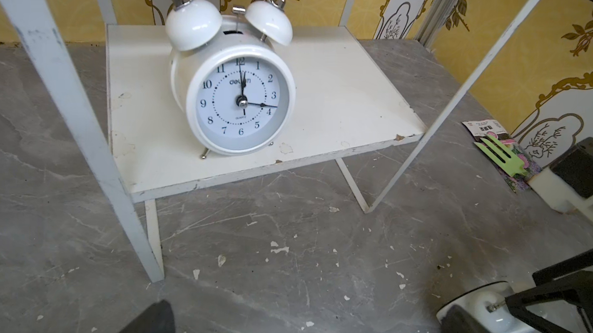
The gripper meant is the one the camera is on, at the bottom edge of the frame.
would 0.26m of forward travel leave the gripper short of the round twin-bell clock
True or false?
False
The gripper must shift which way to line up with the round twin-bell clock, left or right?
Left
